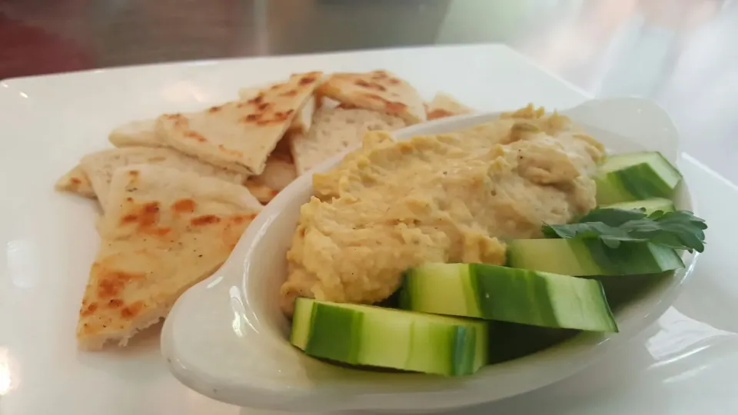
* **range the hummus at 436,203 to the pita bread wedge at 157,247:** 0.092 meters
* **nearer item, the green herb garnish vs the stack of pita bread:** the green herb garnish
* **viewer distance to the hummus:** 0.231 meters
